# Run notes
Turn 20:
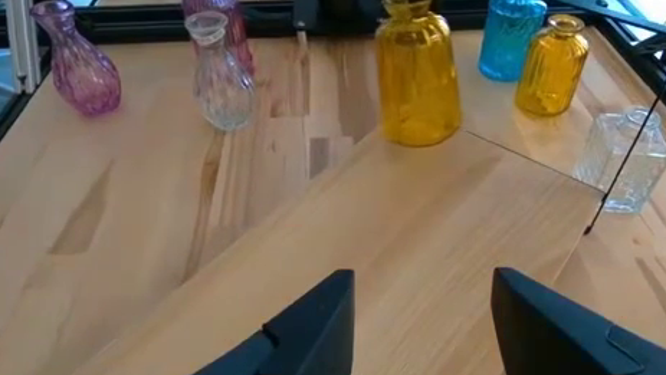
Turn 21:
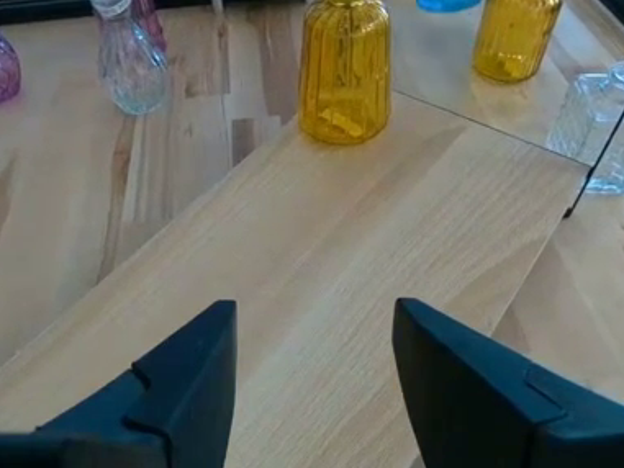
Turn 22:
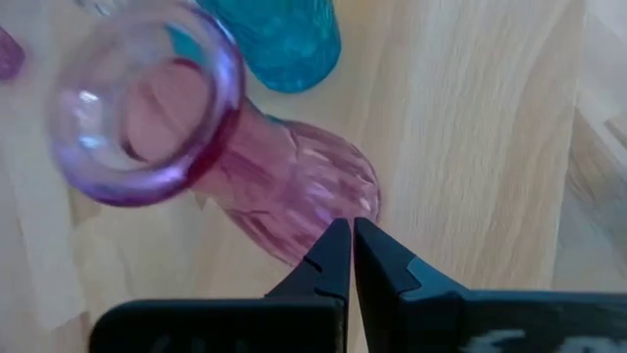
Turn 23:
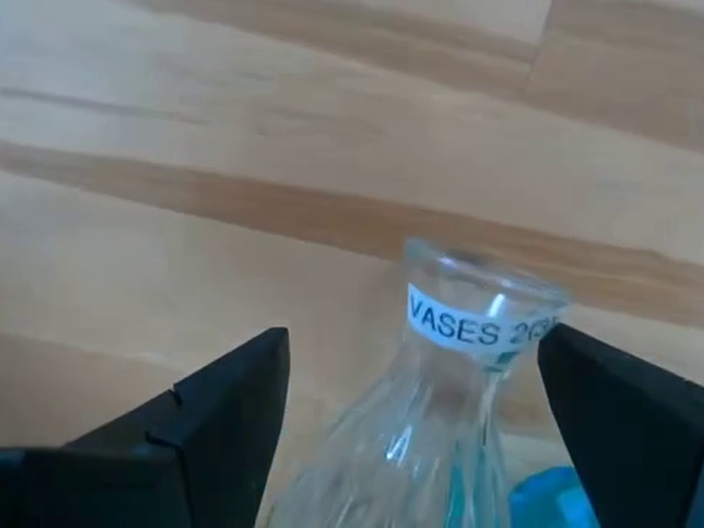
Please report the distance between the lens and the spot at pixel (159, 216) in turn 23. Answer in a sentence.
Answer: The spot at pixel (159, 216) in turn 23 is at a depth of 12.0 cm.
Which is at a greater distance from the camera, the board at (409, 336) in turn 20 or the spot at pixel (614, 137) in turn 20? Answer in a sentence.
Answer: Seen from the camera, of the board at (409, 336) in turn 20 and the spot at pixel (614, 137) in turn 20 the further one is the spot at pixel (614, 137) in turn 20.
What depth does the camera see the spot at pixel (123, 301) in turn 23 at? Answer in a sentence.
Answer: The image puts the spot at pixel (123, 301) in turn 23 at a depth of 12.7 cm.
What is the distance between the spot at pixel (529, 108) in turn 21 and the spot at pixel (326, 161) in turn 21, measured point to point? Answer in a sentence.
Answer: The estimated distance from the spot at pixel (326, 161) in turn 21 to the spot at pixel (529, 108) in turn 21 is 21.8 cm.
